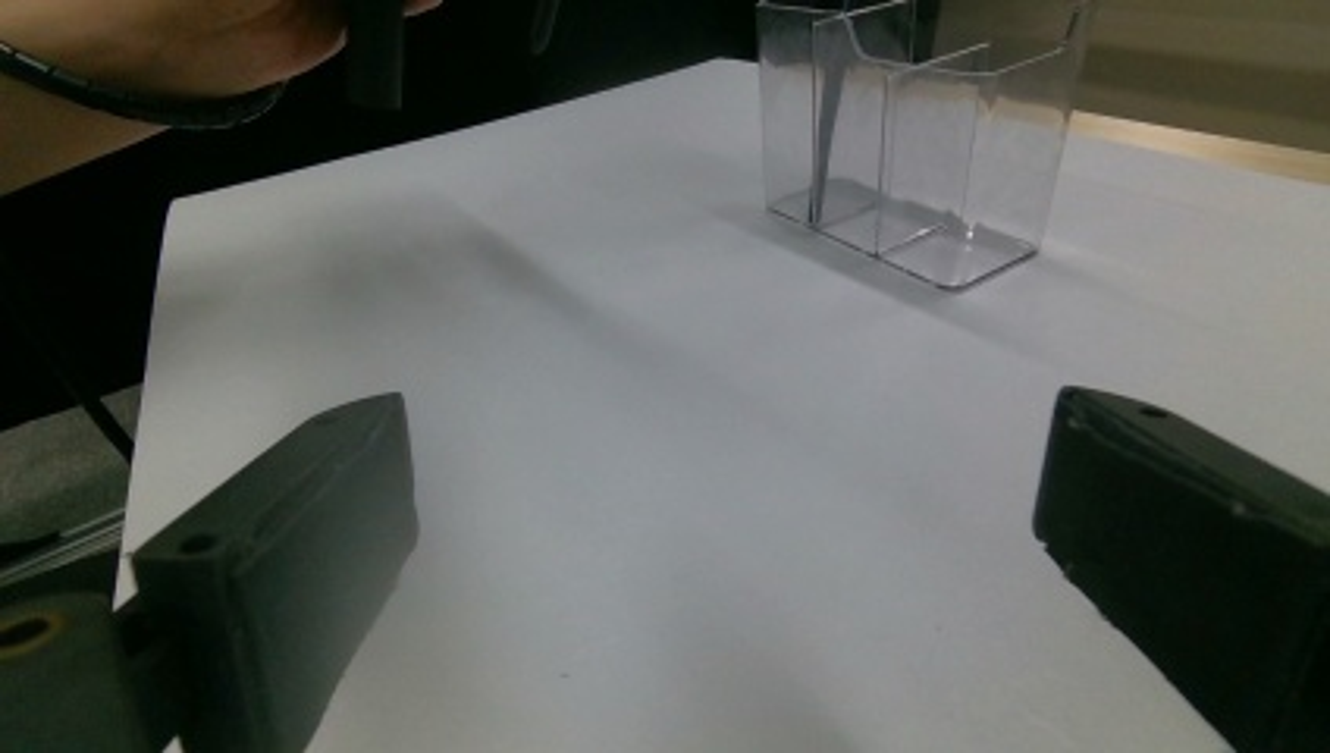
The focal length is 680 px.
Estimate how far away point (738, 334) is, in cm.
27.3
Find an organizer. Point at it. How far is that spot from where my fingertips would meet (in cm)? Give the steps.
Where the fingertips would meet: pixel (718, 416), depth ≈ 11.2 cm
Organizer: pixel (911, 130), depth ≈ 25.8 cm
Forward = object depth − fingertip depth = 25.8 − 11.2 = 14.6 cm
Right of the fingertips ≈ 8.5 cm
Down from the fingertips ≈ -10.0 cm
Straight-line distance = √(forward² + right² + down²) = √(14.6² + 8.5² + (-10.0)²) = 19.6 cm
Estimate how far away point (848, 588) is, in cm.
17.3
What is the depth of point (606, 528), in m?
0.201
